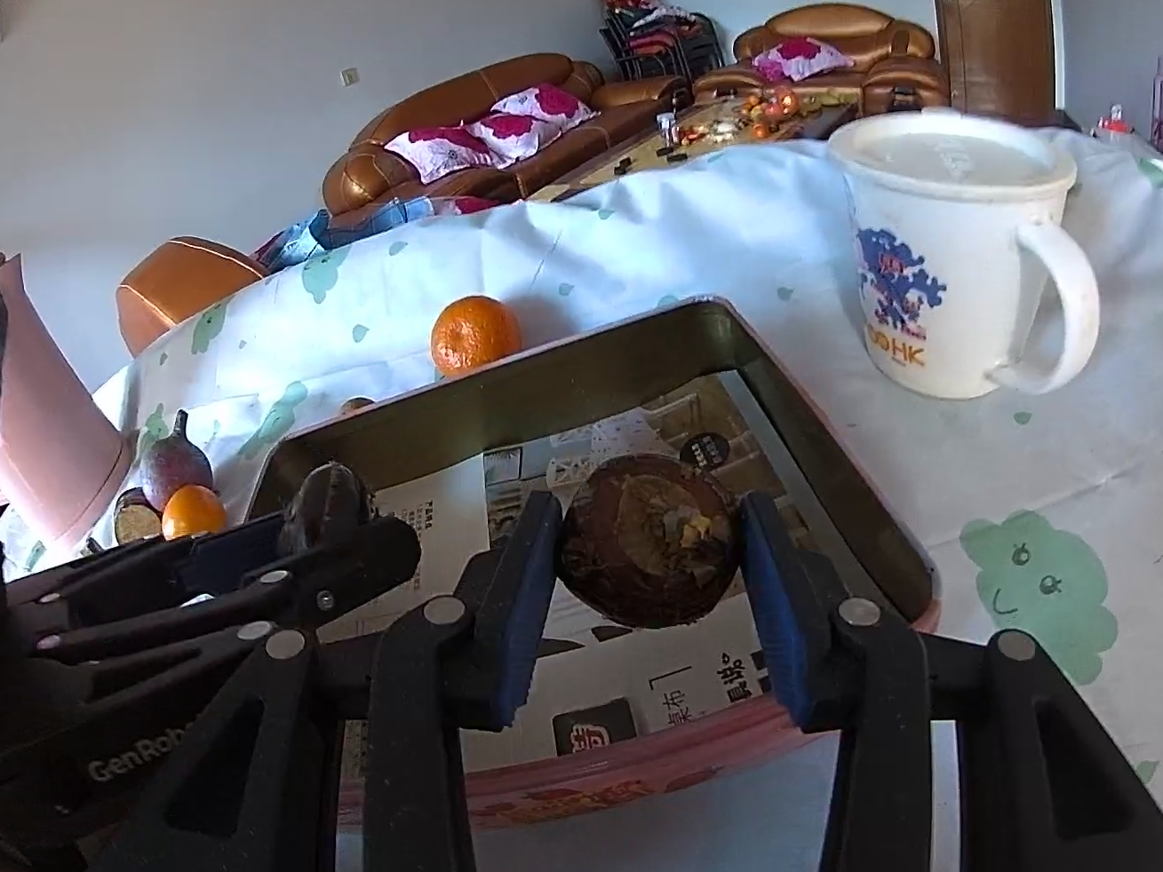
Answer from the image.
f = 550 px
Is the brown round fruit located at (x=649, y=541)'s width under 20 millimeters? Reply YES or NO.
NO

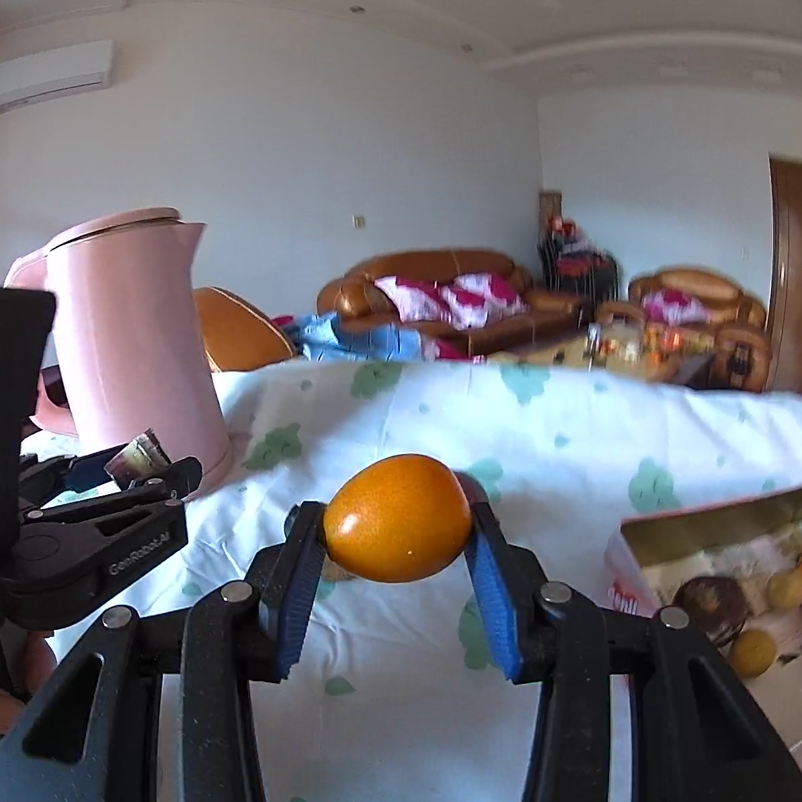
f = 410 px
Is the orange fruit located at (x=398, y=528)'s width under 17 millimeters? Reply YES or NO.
NO

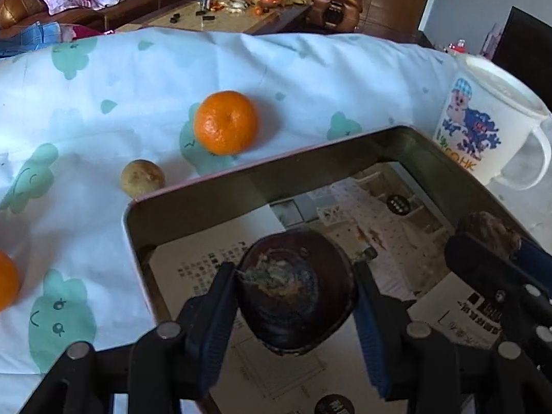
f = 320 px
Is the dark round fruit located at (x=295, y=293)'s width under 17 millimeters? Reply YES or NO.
NO

